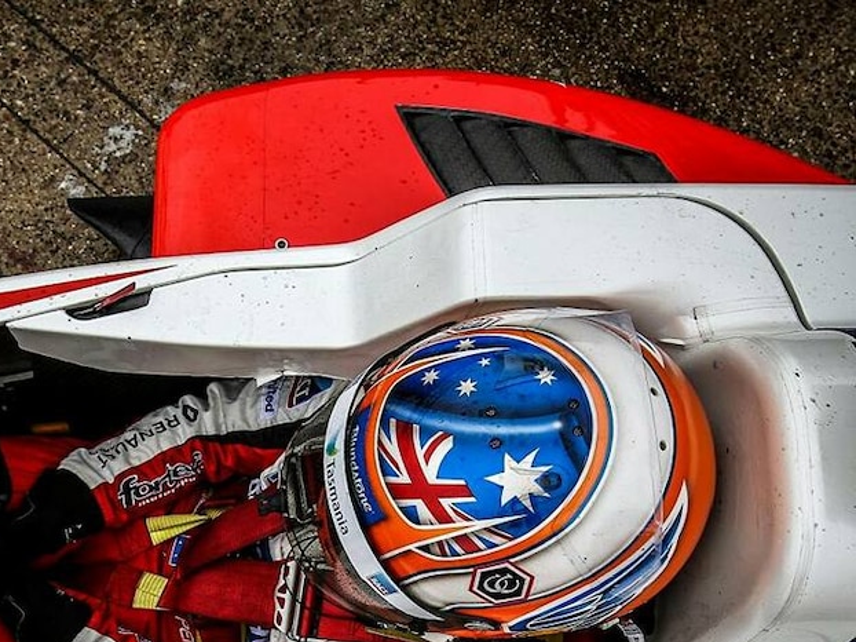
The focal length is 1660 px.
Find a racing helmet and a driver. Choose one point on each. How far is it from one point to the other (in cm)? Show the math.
Racing helmet: pixel (504, 478), depth ~ 127.4 cm
Driver: pixel (373, 525), depth ~ 132.0 cm
Offset in the image plane ~ 10.5 cm
Depth offset = 132.0 - 127.4 = 4.6 cm
Total distance = sqrt(offset in the image plane**2 + depth offset**2) = sqrt(10.5**2 + 4.6**2) = 11.5 cm
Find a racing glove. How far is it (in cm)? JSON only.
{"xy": [51, 517], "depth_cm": 156.4}
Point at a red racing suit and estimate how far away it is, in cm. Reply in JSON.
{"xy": [193, 587], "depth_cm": 158.1}
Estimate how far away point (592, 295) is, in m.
1.46
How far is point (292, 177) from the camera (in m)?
1.68
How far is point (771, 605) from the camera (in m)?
1.31
